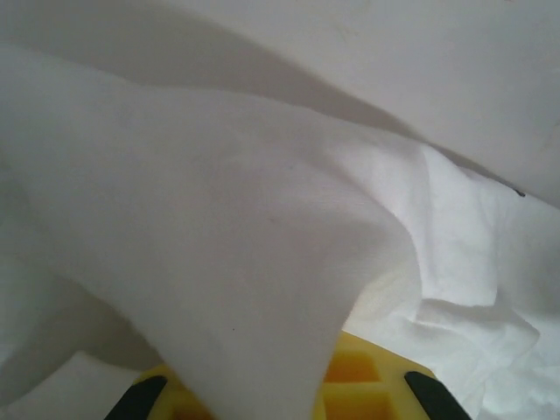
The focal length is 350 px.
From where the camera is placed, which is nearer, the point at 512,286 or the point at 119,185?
the point at 119,185

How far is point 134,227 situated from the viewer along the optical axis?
11.2 cm

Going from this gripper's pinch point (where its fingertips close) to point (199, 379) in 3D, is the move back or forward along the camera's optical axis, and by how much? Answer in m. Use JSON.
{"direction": "back", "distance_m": 0.027}

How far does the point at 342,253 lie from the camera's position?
0.142 meters

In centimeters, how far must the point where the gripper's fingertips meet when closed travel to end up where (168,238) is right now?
5.0

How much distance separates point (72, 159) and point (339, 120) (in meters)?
0.116

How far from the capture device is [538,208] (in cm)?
25.3

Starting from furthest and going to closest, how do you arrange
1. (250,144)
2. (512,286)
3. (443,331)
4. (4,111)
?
1. (512,286)
2. (443,331)
3. (250,144)
4. (4,111)

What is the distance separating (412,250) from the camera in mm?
164

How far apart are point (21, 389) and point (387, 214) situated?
0.510 ft

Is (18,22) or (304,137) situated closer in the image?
(18,22)

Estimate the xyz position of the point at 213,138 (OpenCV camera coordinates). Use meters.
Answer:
(-0.026, -0.028, 0.135)

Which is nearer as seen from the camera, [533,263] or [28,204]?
[28,204]

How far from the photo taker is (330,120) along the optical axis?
164 mm

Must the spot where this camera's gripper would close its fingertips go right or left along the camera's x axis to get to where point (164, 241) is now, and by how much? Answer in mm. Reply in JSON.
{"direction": "left", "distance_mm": 40}

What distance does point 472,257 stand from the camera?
0.207 m

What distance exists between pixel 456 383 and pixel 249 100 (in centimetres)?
20.3

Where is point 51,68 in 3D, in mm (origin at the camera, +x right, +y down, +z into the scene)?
(-77, -47, 114)

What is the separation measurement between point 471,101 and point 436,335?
14.4cm

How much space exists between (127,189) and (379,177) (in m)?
0.109

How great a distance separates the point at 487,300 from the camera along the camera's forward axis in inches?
8.48

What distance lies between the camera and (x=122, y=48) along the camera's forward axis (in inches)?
4.91

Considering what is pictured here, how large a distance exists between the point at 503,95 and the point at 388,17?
0.108 m

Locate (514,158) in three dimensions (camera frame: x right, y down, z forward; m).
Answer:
(0.166, -0.036, 0.241)

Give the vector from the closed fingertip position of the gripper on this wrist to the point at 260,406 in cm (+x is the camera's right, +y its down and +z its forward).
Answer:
(-0.5, -0.3, -3.8)

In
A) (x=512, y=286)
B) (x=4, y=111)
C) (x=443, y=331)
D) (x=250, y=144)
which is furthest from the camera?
(x=512, y=286)

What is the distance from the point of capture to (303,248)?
136 millimetres
